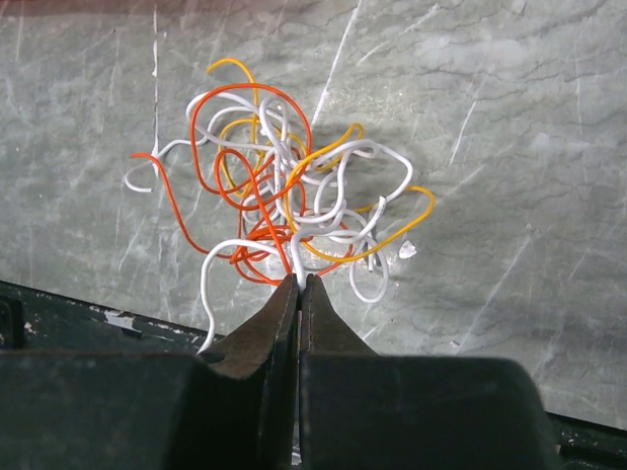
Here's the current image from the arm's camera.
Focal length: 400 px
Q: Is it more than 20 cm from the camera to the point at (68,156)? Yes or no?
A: Yes
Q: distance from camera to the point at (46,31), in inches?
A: Approx. 11.6 in
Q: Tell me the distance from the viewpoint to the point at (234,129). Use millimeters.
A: Approx. 241 mm
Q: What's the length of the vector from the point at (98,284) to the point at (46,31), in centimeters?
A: Approx. 19.3 cm
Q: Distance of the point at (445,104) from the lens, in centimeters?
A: Approx. 19.4 cm
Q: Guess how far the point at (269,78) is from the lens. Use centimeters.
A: Approx. 22.9 cm
